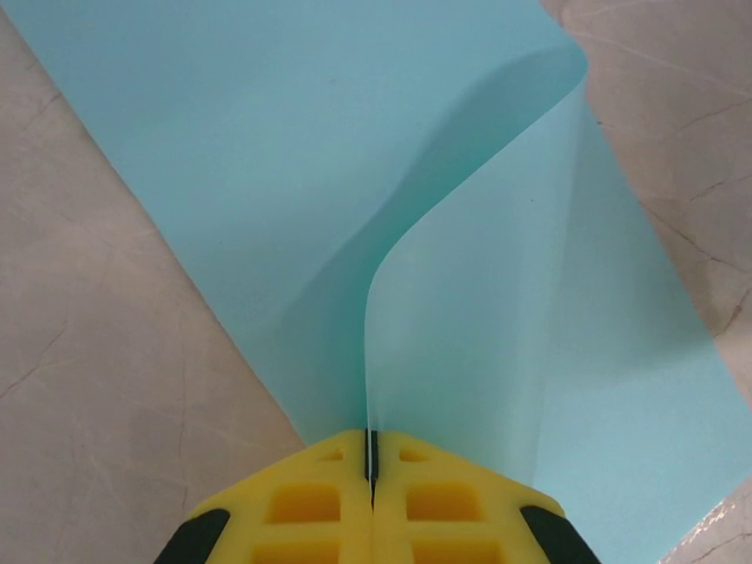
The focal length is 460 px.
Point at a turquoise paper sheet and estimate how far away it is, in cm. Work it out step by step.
Position in the image: (382, 182)
Opposite edges: (236, 344), (584, 102)
Apparent size = sqrt((584 - 236)^2 + (344 - 102)^2) = 424 px
True size: about 9.4 cm
Distance = focal length * true size / apparent size = 460 * 9.4 / 424 = 10.2 cm
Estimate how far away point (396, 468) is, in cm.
7.3
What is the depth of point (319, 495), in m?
0.069
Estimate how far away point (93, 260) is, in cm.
8.5
